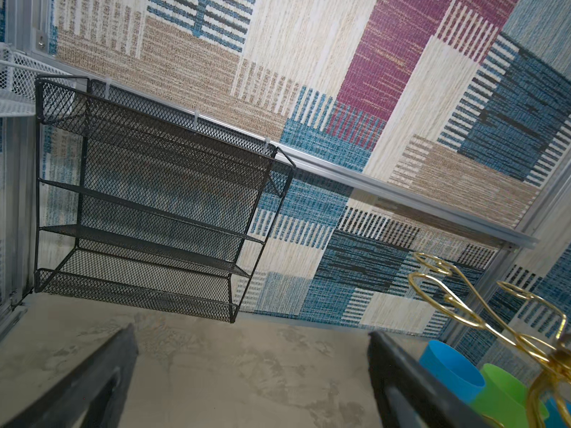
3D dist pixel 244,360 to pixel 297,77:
21 inches
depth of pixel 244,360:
19 inches
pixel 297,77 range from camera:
18 inches
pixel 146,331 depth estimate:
17 inches
